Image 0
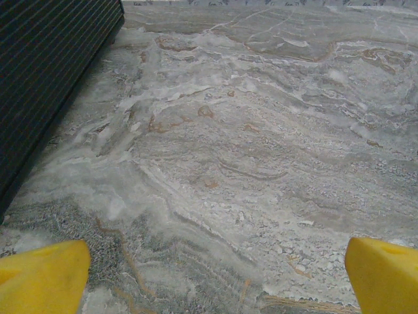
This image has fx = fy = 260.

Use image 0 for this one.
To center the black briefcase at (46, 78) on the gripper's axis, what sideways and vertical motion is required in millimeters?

Left: 124 mm; up: 44 mm.

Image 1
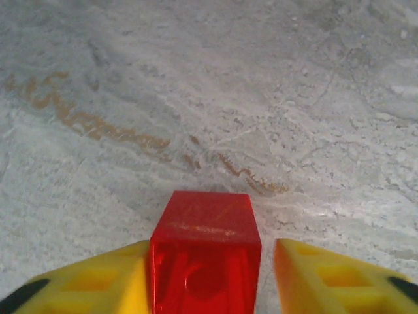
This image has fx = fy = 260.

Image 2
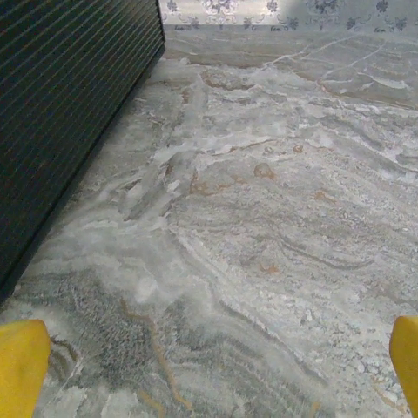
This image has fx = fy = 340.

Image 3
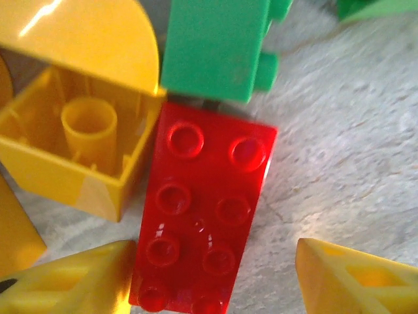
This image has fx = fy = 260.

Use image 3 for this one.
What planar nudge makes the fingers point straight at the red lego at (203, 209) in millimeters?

Left: 4 mm; up: 28 mm.

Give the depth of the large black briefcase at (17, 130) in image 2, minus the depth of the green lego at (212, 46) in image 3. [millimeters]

113 mm.

